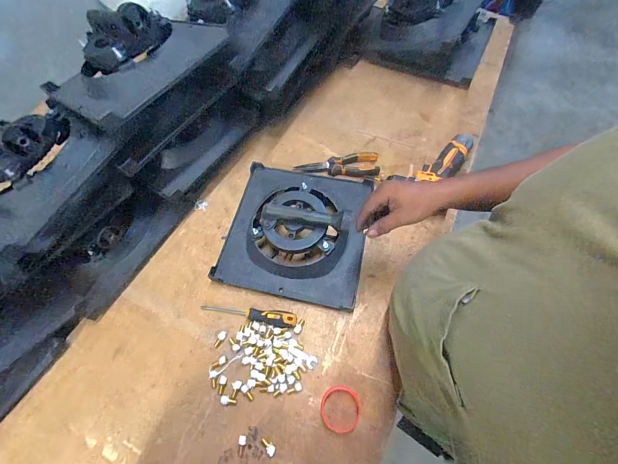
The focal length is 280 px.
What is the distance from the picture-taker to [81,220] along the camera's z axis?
545mm

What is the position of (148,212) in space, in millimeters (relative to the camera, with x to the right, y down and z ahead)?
(-355, -42, 624)

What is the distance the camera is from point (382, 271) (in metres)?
0.593

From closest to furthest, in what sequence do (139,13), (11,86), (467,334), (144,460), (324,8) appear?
(467,334), (139,13), (144,460), (324,8), (11,86)

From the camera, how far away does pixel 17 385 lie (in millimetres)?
504

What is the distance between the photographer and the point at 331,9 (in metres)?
0.710

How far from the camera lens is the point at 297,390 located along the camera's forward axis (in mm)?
501

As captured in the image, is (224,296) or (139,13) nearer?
(139,13)

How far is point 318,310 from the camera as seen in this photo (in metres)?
0.568

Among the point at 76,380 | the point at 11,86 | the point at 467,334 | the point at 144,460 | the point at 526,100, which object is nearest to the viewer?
the point at 467,334

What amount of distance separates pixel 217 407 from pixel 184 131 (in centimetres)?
54.4

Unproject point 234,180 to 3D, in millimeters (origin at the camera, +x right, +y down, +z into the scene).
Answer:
(-182, -127, 697)

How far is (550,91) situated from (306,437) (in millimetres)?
2069

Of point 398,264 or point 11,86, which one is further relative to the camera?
point 11,86

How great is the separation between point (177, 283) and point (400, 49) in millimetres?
889

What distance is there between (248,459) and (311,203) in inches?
18.40

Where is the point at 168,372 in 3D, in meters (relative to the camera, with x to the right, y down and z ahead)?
(-0.269, 0.270, 0.543)

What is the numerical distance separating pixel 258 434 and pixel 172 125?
0.600 m

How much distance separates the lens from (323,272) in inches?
22.84

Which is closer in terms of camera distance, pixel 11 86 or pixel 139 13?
pixel 139 13

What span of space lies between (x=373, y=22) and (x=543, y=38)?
1.261m

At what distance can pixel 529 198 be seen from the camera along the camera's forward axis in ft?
0.839

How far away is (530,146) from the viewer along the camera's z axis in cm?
167.5
